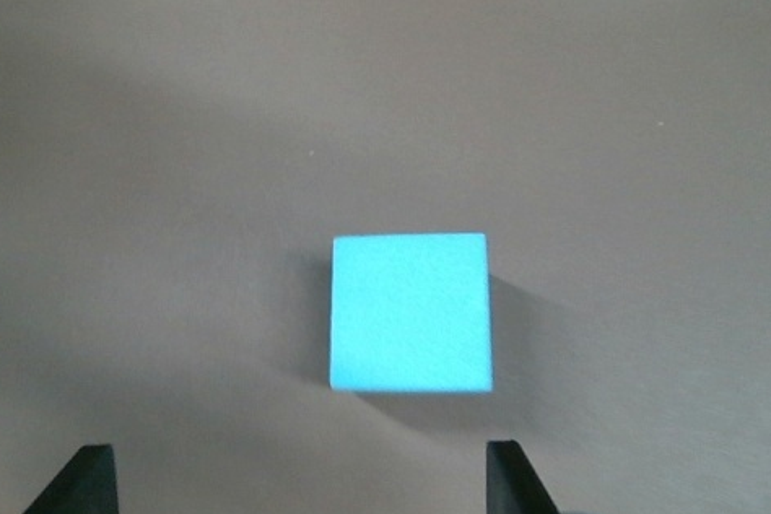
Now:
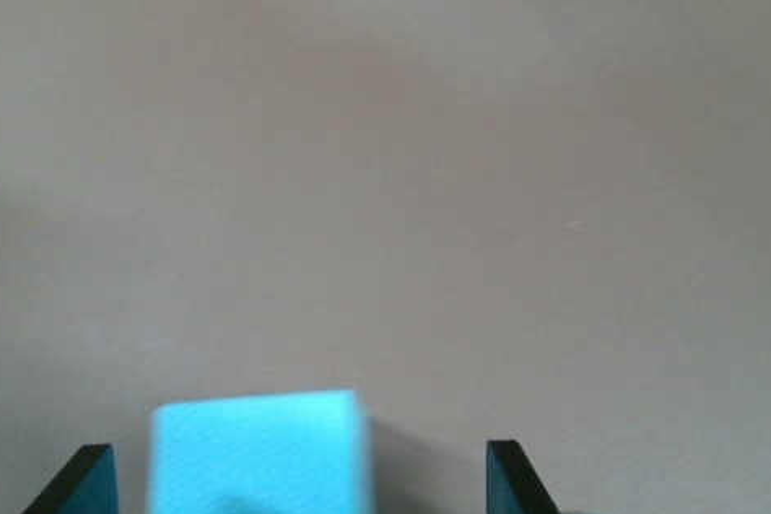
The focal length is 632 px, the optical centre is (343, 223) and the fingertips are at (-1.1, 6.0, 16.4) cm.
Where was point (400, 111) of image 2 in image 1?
[515, 18]
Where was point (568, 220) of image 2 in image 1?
[656, 121]
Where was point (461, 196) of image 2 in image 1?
[564, 95]
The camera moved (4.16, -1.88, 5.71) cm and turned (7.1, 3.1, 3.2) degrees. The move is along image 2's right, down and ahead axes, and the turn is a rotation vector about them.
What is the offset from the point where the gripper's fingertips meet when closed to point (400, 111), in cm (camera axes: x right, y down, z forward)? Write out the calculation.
Match in image 1: (515, 18)
Lens distortion: small
Without the rotation = (515, 18) rotated by (-7.1, -3.1, -3.2) degrees = (465, 96)
Parallax in x = 465 - 400 = 65 px
Pixels from centre = 465 - 343 = 122 px
Depth = (focal length * move right - pixels from centre * move ahead) / parallax = (632 * 4.16 - 122 * 5.71) / 65 = (2629.12 - 696.62) / 65 = 1932.5 / 65 = 29.7 cm
Right of the camera = (x - centre x) * depth / focal length = (400 - 343) * 29.7 / 632 = 2.7 cm
Down from the camera = (y - centre y) * depth / focal length = (111 - 223) * 29.7 / 632 = -5.3 cm
From the fingertips = (right, down, depth) - fingertips = (2.7, -5.3, 29.7) - (-1.1, 6.0, 16.4) = (3.8, -11.3, 13.3) cm
If I closed now, would that point be between the fingertips? no
